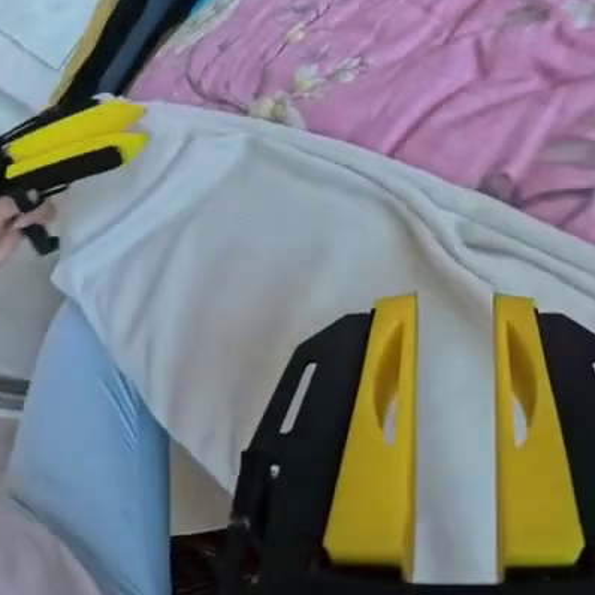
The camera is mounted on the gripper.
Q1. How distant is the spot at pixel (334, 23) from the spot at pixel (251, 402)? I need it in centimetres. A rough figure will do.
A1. about 36 centimetres

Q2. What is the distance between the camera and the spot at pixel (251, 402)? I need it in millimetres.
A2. about 309 millimetres

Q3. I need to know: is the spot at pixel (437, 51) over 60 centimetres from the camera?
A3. no

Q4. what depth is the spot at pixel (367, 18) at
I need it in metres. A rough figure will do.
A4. about 0.36 metres

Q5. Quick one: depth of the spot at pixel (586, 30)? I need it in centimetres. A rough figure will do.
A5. about 22 centimetres

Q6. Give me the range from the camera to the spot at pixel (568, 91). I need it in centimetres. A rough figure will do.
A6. about 22 centimetres

